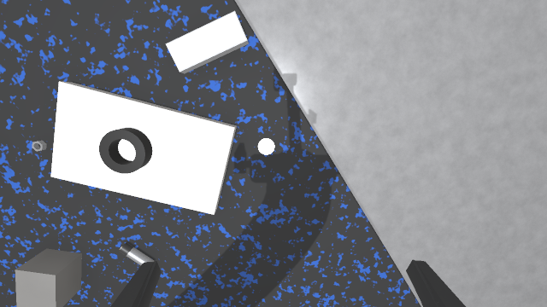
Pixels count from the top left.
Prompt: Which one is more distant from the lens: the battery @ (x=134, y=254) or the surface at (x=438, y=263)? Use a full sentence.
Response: Between the battery @ (x=134, y=254) and the surface at (x=438, y=263), the greater distance from the camera belongs to the surface at (x=438, y=263).

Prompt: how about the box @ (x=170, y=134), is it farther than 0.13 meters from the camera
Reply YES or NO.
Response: YES

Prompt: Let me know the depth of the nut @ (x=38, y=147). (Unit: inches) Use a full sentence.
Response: The nut @ (x=38, y=147) sits 13.0 inches from the camera.

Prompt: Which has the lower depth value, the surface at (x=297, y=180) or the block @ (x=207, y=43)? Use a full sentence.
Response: In the comparison between the surface at (x=297, y=180) and the block @ (x=207, y=43), the closer to the camera is the block @ (x=207, y=43).

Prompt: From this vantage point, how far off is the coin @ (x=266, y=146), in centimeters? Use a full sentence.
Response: Measured from the camera, the coin @ (x=266, y=146) is 33.8 centimeters away.

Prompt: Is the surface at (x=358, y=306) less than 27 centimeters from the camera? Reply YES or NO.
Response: NO

